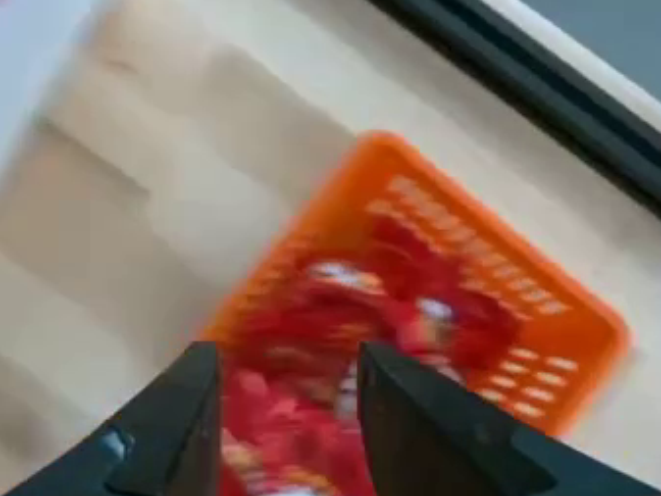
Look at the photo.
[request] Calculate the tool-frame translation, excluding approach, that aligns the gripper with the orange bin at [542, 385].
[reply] 3.8 in to the right / 2.5 in down.
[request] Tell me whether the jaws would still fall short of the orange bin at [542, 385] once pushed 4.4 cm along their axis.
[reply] Yes.
